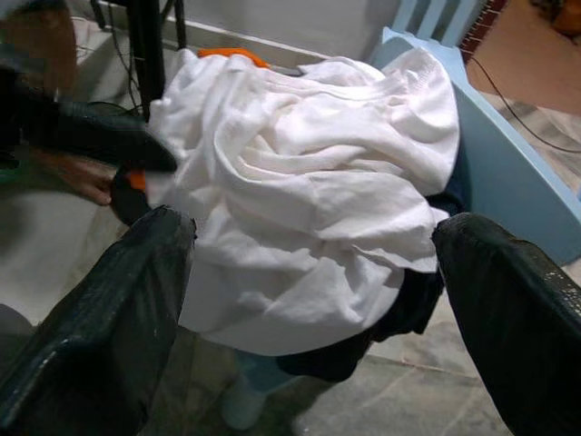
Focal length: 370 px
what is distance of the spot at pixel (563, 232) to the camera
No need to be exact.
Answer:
Looks like 15 in.
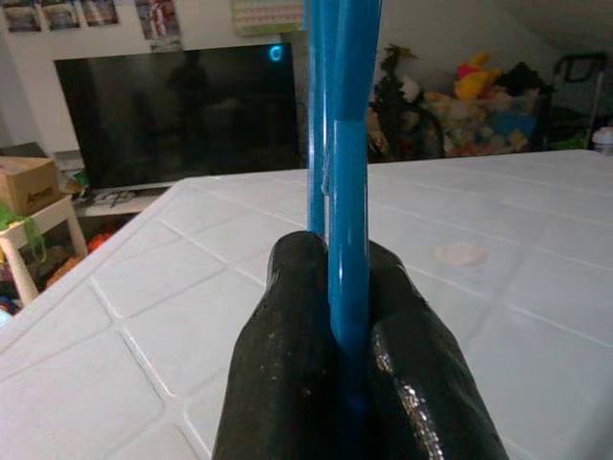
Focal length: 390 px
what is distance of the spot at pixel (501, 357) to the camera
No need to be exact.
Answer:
Looks like 10 in.
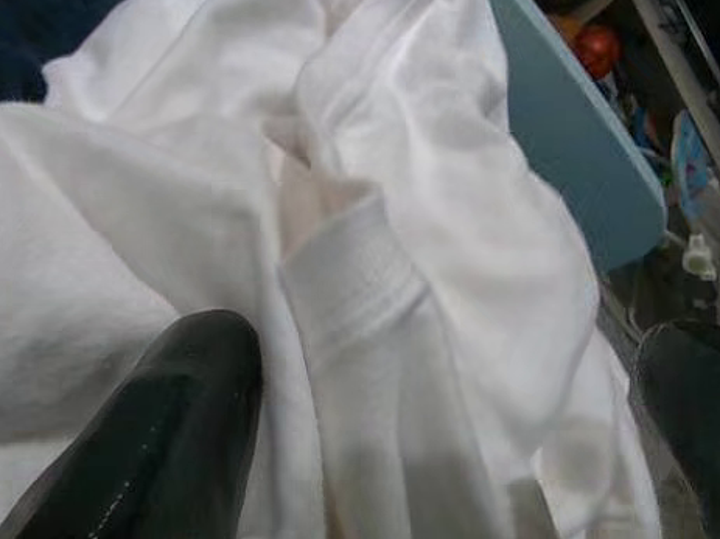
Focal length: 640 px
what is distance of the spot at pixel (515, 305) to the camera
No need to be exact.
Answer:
Looks like 6 in.
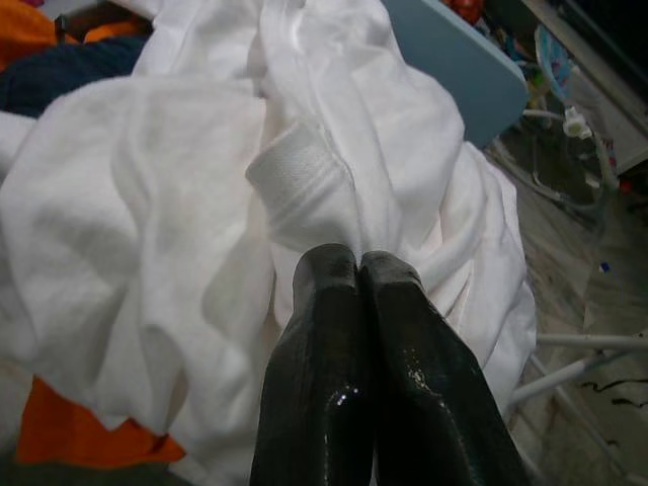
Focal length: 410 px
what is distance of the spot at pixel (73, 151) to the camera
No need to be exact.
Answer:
Looks like 5 in.
